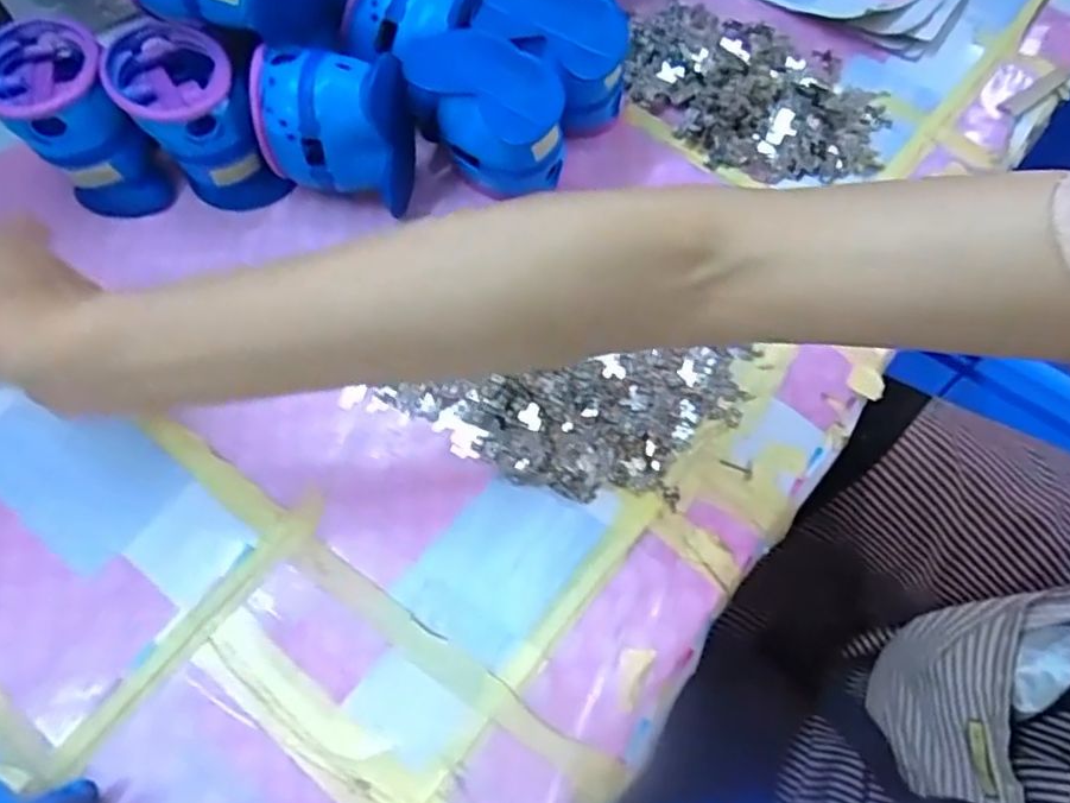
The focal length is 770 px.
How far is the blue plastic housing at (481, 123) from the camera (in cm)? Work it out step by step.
Endpoints: (407, 90), (564, 90)
True size ≈ 9.5 cm
Size in the image = 564 - 407 = 157 px
Depth = focal length × true size / size in the image = 770 × 9.5 / 157 = 46.6 cm
